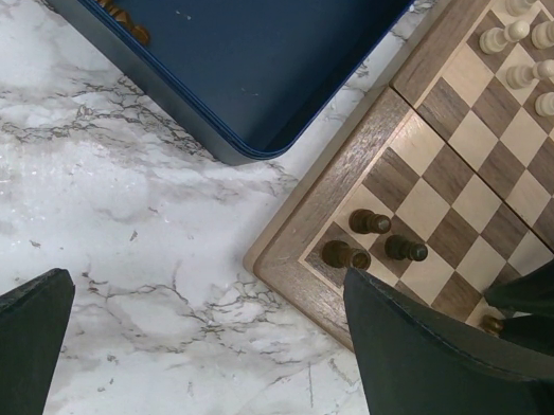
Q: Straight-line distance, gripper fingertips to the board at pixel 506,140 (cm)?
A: 26.2
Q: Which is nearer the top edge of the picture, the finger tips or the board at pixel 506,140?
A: The board at pixel 506,140
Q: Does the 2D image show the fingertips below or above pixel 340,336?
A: Above
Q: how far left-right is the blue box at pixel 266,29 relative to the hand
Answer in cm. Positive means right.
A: 3.2
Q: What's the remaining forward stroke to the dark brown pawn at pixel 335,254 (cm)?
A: 7.9
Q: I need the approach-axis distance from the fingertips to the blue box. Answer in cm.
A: 19.3
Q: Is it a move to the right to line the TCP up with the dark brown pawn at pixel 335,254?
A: Yes
